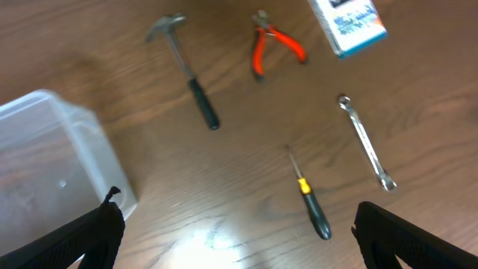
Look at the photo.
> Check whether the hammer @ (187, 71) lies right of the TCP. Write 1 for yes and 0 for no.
0
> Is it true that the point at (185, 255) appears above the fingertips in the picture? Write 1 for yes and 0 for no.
0
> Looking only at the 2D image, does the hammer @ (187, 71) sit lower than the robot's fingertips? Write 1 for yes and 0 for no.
0
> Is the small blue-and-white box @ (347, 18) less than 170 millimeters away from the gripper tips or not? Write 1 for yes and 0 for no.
0
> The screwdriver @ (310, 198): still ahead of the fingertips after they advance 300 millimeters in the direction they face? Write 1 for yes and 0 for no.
0
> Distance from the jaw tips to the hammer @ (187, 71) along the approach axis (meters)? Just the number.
0.302
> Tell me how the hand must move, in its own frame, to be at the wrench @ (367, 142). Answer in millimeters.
right by 202 / down by 98 / forward by 268
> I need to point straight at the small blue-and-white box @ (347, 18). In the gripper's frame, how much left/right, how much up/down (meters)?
right by 0.165 / up by 0.079
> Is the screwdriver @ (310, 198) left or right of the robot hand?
right
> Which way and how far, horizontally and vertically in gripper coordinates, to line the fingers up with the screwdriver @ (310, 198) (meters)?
right by 0.109 / down by 0.169
